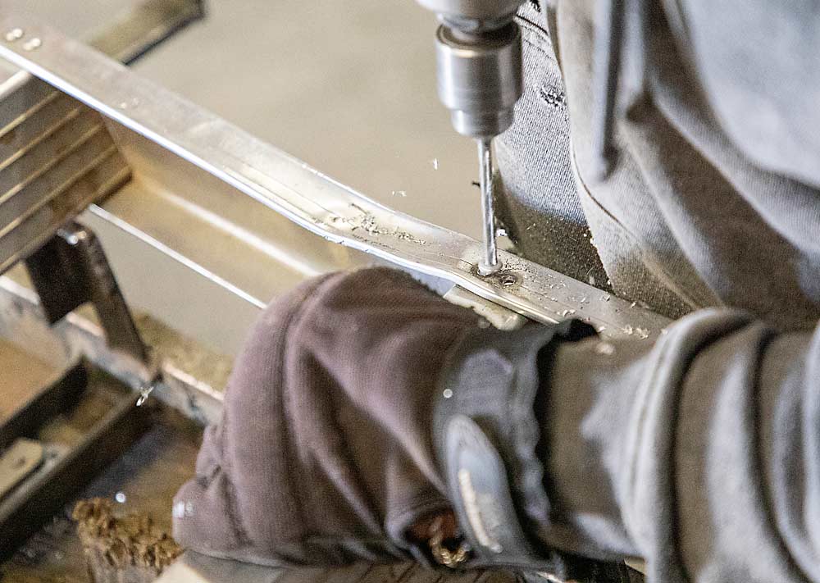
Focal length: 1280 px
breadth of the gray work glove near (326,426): 0.13 metres
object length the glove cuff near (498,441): 0.09 metres
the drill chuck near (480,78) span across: 0.04 metres
